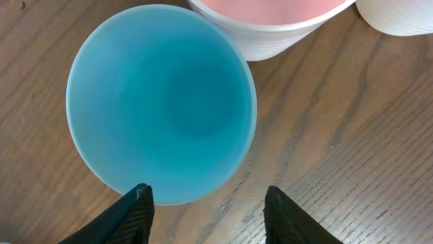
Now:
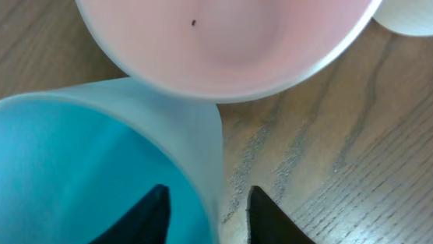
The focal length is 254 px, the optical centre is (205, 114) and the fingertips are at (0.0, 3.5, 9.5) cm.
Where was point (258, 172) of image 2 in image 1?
[267, 148]
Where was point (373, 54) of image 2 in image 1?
[365, 51]
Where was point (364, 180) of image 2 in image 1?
[355, 155]
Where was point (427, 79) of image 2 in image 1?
[409, 71]
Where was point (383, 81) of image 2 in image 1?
[373, 72]
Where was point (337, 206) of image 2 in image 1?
[332, 177]
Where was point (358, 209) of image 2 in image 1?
[350, 180]
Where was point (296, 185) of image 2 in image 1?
[298, 159]
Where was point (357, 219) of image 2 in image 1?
[349, 189]
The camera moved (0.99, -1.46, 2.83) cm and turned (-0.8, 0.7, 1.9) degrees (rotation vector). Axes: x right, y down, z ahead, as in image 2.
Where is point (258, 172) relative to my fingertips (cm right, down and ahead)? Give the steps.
Match in image 1: (267, 148)
Lens distortion: small
Corrected for the turn = (267, 148) rotated by (0.8, -0.7, -1.9) degrees = (265, 142)
Parallax in y = 142 - 172 = -30 px
Pixels from centre = 142 - 114 = 28 px
Depth = (focal length * move down - pixels from centre * move ahead) / parallax = (254 * (-1.46) - 28 * 2.83) / (-30) = (-370.84 - 79.24) / (-30) = -450.08 / (-30) = 15.0 cm
Right of the camera = (x - centre x) * depth / focal length = (258 - 205) * 15.0 / 254 = 3.1 cm
Down from the camera = (y - centre y) * depth / focal length = (172 - 114) * 15.0 / 254 = 3.4 cm
Offset = (right, down, depth) - fingertips = (3.1, 3.4, 15.0) - (0.0, 3.5, 9.5) = (3.1, -0.1, 5.5) cm
Is that point where the fingertips would close? no
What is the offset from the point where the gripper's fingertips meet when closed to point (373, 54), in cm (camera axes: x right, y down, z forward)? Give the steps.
Match in image 1: (365, 51)
Lens distortion: small
Corrected for the turn = (365, 51) rotated by (0.8, -0.7, -1.9) degrees = (359, 43)
Parallax in x = 359 - 373 = -14 px
Pixels from centre = 359 - 205 = 154 px
Depth = (focal length * move right - pixels from centre * move ahead) / parallax = (254 * 0.99 - 154 * 2.83) / (-14) = (251.46 - 435.82) / (-14) = -184.36 / (-14) = 13.2 cm
Right of the camera = (x - centre x) * depth / focal length = (373 - 205) * 13.2 / 254 = 8.7 cm
Down from the camera = (y - centre y) * depth / focal length = (54 - 114) * 13.2 / 254 = -3.1 cm
Offset = (right, down, depth) - fingertips = (8.7, -3.1, 13.2) - (0.0, 3.5, 9.5) = (8.7, -6.6, 3.7) cm
Is that point where the fingertips would close? no
